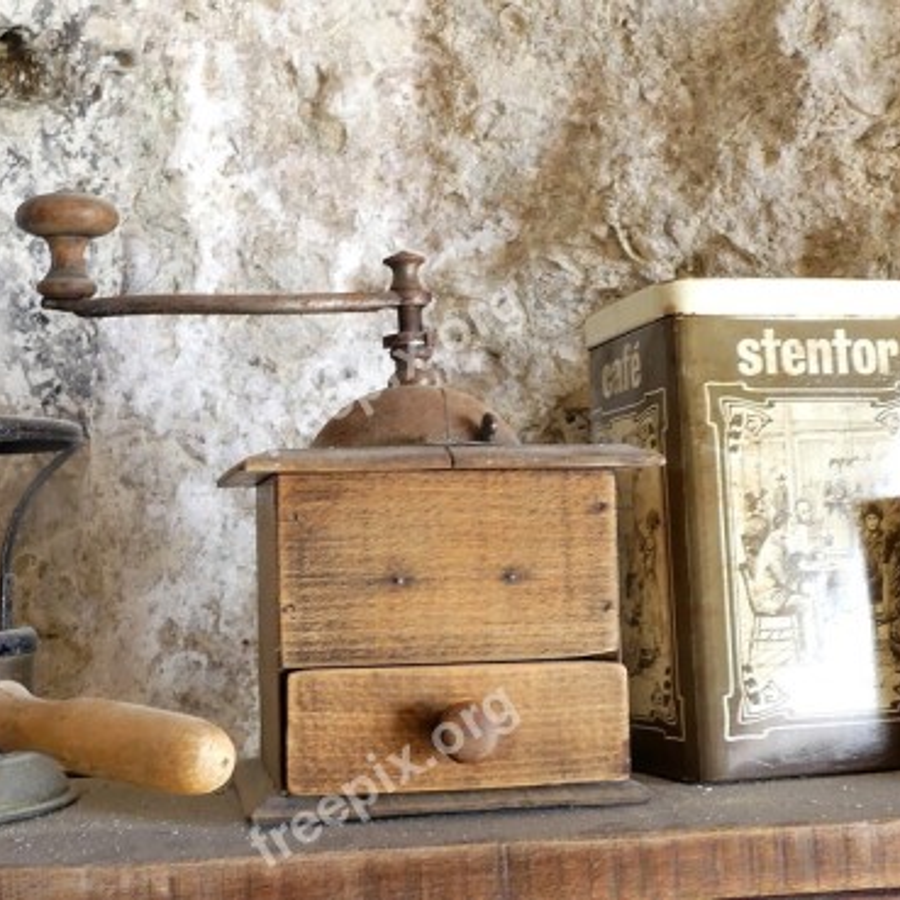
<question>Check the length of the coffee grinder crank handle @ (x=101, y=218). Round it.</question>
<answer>Around 16 centimetres</answer>
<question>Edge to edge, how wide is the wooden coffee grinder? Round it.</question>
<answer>Around 17 centimetres</answer>
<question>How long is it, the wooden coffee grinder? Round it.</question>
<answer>Around 26 centimetres</answer>
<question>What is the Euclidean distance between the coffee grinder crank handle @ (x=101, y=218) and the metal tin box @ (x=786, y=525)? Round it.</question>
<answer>Around 27 centimetres</answer>
